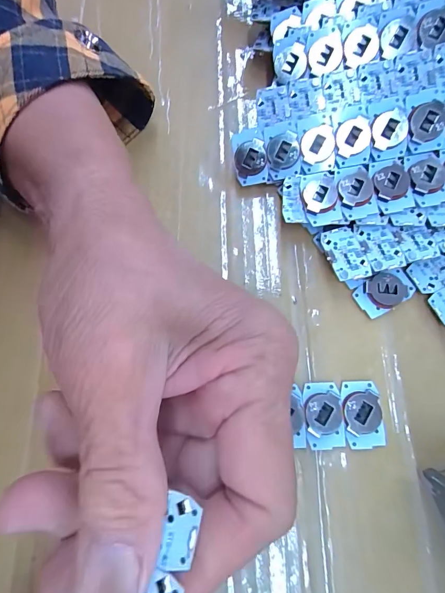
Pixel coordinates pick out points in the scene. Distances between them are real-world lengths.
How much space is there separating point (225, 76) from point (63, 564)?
26.0cm

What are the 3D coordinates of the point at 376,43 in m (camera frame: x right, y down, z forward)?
(0.079, -0.131, 0.181)

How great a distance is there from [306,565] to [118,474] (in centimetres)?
12.0

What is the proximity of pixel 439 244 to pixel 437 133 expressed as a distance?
0.057 metres

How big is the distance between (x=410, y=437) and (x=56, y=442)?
0.513ft

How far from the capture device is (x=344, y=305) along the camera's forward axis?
0.194 m

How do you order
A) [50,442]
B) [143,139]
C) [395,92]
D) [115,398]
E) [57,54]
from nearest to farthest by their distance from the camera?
1. [115,398]
2. [50,442]
3. [57,54]
4. [395,92]
5. [143,139]

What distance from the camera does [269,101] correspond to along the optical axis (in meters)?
0.196

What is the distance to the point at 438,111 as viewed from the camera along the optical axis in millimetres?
177

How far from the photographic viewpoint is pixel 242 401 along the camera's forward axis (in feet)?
0.352

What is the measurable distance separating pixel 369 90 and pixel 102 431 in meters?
0.201

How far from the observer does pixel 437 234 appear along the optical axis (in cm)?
18.5

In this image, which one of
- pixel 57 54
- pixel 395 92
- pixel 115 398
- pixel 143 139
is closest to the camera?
pixel 115 398

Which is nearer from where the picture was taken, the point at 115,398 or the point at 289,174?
the point at 115,398

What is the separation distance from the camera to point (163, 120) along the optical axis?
0.759 ft

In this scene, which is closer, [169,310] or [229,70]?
[169,310]

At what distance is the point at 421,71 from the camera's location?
18.0cm

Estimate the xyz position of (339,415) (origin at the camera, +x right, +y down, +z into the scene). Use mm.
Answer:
(55, 55, 176)

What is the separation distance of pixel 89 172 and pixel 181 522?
0.394ft

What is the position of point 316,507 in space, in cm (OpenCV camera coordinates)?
(4.2, 9.5, 17.3)

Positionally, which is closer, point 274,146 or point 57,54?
point 57,54

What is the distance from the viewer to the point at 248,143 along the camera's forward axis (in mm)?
196

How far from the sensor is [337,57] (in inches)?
7.32
